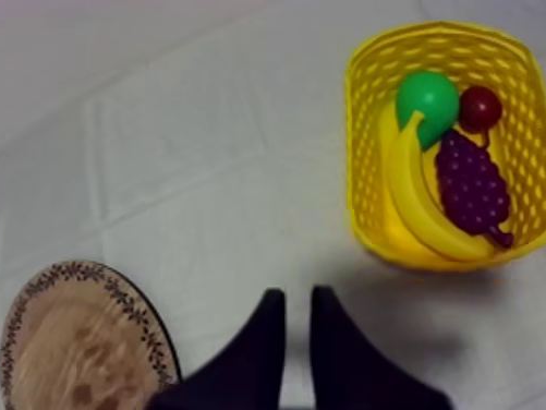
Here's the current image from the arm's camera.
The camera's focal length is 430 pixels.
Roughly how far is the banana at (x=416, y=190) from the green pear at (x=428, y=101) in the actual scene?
About 8.6 cm, straight-line.
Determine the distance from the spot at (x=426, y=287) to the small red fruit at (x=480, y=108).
18.4 cm
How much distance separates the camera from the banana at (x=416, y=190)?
The camera is 37.3 cm from the banana at (x=416, y=190).
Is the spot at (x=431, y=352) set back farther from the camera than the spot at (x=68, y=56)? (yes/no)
No
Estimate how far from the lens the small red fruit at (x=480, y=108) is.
The small red fruit at (x=480, y=108) sits about 37.5 cm away.
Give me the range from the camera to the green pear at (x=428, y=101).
I'd estimate 37.5 cm.
